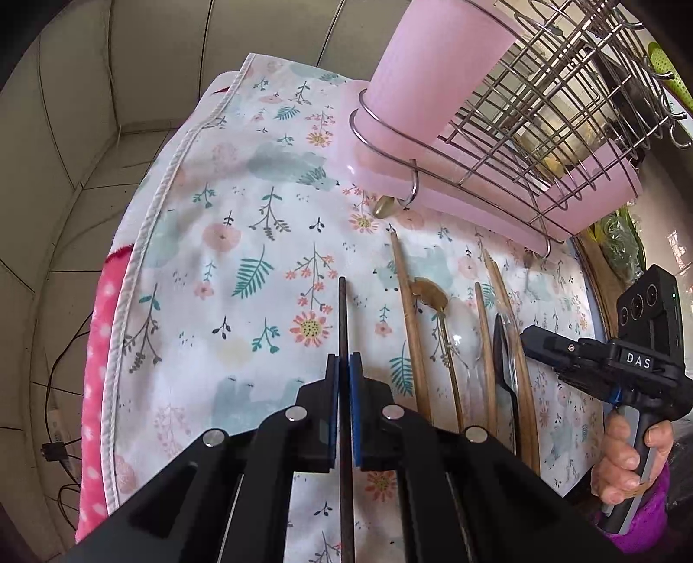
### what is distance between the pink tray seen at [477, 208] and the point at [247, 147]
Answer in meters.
Roughly 0.176 meters in a straight line.

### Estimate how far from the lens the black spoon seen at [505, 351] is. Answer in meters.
Roughly 0.163 meters.

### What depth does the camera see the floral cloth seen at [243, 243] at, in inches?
I'd say 5.5 inches.

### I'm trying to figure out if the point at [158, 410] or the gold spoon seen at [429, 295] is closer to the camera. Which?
That's the point at [158, 410].

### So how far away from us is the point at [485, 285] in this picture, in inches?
Roughly 7.8 inches from the viewpoint.

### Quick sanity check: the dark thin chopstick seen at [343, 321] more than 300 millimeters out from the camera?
no

